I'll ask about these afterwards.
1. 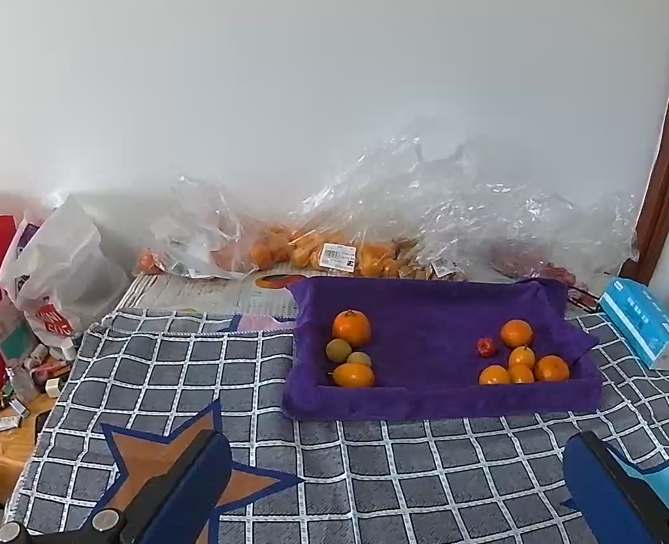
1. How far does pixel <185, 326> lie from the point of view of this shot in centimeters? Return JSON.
{"estimate_cm": 47.3}
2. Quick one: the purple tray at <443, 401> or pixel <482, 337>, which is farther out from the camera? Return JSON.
{"estimate": "pixel <482, 337>"}
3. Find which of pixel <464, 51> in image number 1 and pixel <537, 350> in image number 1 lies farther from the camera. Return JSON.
{"estimate": "pixel <464, 51> in image number 1"}
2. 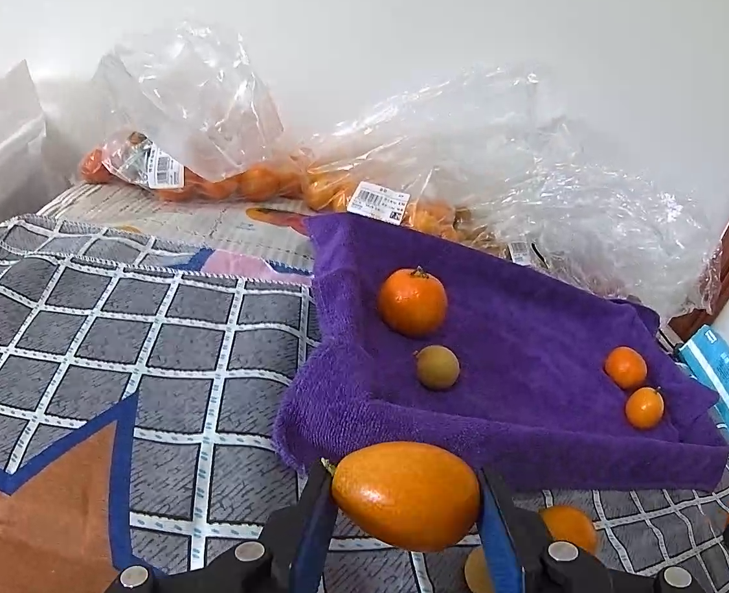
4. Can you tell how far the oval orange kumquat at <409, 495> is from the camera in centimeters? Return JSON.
{"estimate_cm": 8.9}
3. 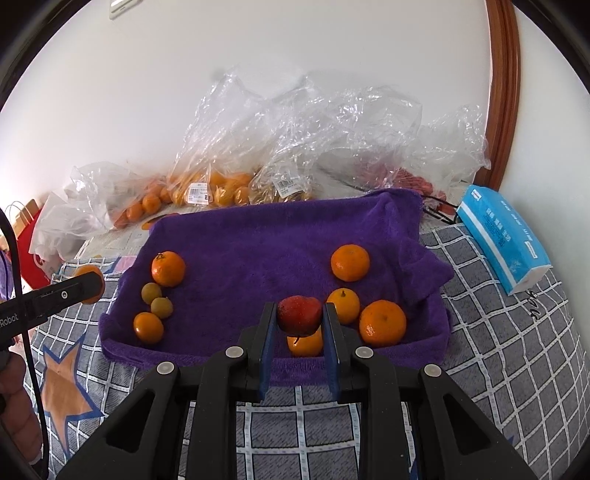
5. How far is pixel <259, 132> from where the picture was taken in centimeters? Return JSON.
{"estimate_cm": 33.1}
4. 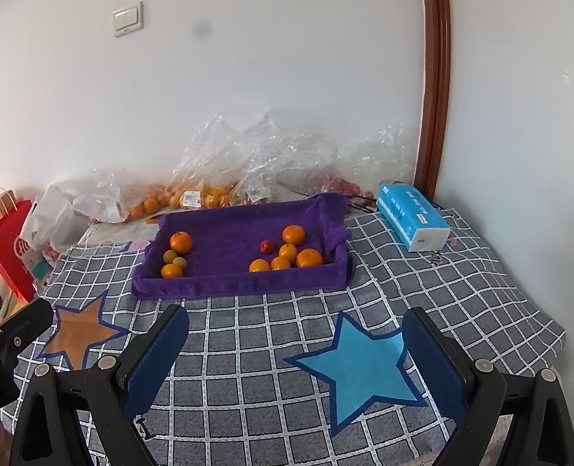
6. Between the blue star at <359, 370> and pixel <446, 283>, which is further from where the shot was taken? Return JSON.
{"estimate": "pixel <446, 283>"}
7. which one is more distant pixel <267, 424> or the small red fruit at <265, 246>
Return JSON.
{"estimate": "small red fruit at <265, 246>"}
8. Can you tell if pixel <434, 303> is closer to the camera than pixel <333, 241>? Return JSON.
{"estimate": true}
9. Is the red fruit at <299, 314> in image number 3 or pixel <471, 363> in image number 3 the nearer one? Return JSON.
{"estimate": "red fruit at <299, 314> in image number 3"}
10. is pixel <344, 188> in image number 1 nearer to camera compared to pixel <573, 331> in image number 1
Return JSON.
{"estimate": false}
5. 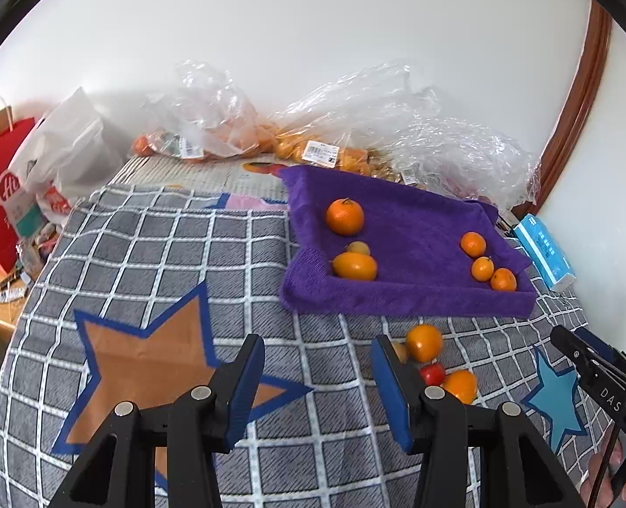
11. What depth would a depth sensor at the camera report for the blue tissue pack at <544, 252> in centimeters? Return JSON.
{"estimate_cm": 37.4}
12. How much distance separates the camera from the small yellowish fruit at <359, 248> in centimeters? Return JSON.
{"estimate_cm": 26.9}
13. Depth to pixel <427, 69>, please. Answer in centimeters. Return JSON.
{"estimate_cm": 40.5}
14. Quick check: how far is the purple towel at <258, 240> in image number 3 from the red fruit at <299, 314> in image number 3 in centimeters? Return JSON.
{"estimate_cm": 19.2}
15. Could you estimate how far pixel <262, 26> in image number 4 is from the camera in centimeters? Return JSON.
{"estimate_cm": 48.1}
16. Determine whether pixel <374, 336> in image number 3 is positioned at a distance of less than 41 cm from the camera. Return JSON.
{"estimate": true}
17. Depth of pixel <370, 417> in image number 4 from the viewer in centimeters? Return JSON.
{"estimate_cm": 22.6}
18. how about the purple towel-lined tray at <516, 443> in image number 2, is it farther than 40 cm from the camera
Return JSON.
{"estimate": false}
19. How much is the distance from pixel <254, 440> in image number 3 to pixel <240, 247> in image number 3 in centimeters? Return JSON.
{"estimate_cm": 21.8}
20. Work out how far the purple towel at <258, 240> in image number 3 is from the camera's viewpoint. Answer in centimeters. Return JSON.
{"estimate_cm": 28.8}
